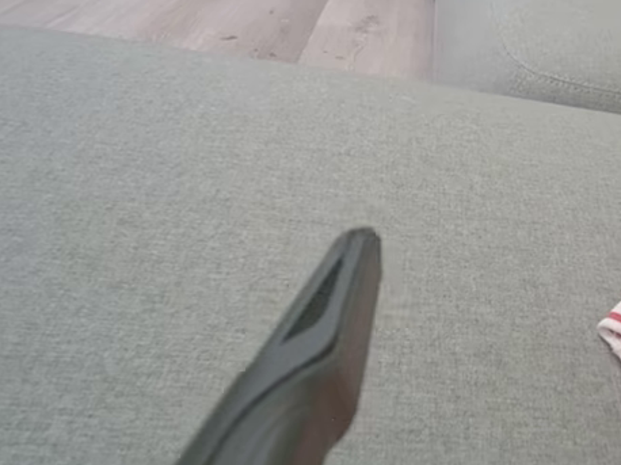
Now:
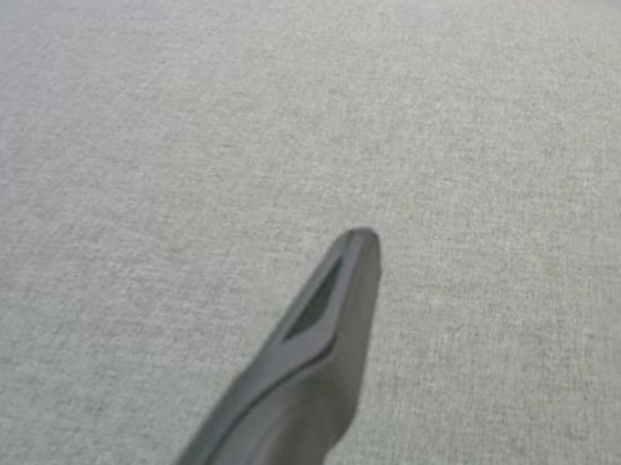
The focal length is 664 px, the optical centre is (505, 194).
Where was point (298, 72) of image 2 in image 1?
[91, 199]
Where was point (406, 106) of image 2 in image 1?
[210, 237]
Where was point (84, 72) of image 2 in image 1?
out of view
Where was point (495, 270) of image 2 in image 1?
hidden
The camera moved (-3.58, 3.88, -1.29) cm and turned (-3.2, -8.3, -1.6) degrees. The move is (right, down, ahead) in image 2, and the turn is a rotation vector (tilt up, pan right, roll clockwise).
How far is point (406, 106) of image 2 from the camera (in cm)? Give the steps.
Same point in image 1: (210, 237)
Lens distortion: small
Corrected for the turn = (210, 237) rotated by (3.2, 8.3, 1.6) degrees = (319, 192)
Shift in x = 319 − 406 = -87 px
Pixels from centre = 319 − 505 = -186 px
Depth = (focal length × move right − pixels from centre × move ahead) / shift = (664 × (-3.58) − (-186) × (-1.29)) / (-87) = (-2377.12 − 239.94) / (-87) = -2617.06 / (-87) = 30.1 cm
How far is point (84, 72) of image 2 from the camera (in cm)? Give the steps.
Same point in image 1: out of view, so can't triangulate
Depth by eye ≈ 29.0 cm
